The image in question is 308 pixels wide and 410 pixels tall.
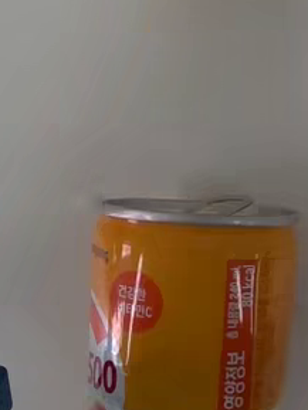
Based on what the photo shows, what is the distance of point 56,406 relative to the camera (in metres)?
0.185

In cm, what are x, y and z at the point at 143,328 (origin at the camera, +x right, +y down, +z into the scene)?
(-0.2, 2.7, 12.3)

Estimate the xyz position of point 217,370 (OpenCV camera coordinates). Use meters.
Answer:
(0.014, 0.037, 0.121)

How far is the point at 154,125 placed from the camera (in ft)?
0.564

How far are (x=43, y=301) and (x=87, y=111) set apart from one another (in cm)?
6.2

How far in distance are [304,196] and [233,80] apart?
0.041m

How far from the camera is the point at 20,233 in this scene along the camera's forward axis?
184 millimetres

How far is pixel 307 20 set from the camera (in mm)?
160

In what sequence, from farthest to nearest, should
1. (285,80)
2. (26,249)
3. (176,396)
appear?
(26,249) > (285,80) > (176,396)

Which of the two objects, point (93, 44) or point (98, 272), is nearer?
point (98, 272)

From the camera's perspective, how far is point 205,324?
0.120 metres

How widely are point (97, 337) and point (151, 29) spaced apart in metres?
0.093

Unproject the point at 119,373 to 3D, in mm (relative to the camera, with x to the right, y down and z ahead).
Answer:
(-8, 38, 126)

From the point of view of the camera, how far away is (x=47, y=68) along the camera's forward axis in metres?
0.179

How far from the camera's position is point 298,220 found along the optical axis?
0.535 feet

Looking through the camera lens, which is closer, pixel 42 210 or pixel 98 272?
pixel 98 272

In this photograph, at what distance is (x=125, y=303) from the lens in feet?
0.411

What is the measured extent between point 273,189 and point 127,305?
2.50 inches

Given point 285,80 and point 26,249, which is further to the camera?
point 26,249

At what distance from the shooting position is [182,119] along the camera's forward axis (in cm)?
17.0

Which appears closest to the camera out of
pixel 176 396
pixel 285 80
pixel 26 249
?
pixel 176 396

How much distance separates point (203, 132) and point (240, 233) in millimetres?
56
